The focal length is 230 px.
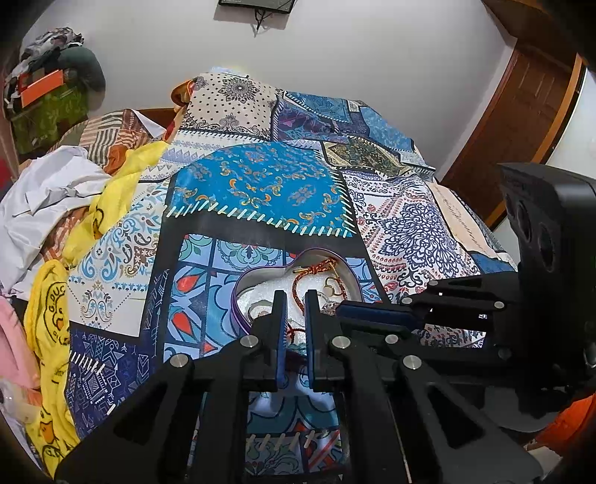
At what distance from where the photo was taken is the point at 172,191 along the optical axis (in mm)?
215

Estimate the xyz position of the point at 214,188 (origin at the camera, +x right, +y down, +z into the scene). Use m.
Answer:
(-0.089, -0.054, 0.227)

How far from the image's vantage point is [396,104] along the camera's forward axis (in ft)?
4.555

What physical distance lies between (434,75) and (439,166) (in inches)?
40.02

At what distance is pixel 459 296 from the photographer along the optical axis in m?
0.120

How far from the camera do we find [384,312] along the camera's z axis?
0.416 ft

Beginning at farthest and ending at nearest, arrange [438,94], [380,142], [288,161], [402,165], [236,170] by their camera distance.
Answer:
[438,94]
[380,142]
[402,165]
[288,161]
[236,170]

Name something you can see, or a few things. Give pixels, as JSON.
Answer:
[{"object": "red thread", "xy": [291, 331]}, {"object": "wooden door", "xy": [522, 123]}]

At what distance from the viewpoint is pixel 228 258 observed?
19.6cm

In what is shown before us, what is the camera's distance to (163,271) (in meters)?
0.173

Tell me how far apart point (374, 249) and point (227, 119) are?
0.433 m

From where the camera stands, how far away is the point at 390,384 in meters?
0.061

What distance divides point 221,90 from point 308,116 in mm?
264

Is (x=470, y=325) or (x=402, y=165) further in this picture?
(x=402, y=165)

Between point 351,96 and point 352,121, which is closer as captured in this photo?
point 352,121

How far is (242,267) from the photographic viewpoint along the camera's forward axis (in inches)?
7.73

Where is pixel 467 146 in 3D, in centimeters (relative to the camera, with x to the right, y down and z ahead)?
(162.3, -90.3, 162.6)

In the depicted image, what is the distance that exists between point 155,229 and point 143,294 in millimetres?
68
